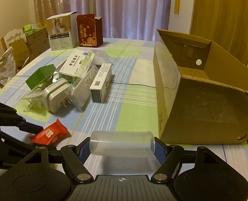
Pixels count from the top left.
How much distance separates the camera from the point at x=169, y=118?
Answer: About 172 millimeters
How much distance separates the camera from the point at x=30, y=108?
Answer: About 269 millimeters
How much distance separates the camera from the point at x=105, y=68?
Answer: About 339 millimeters
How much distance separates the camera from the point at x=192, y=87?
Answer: About 136 millimeters
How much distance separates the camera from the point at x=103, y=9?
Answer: About 1248 millimeters
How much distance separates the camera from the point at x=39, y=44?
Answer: About 1073 millimeters
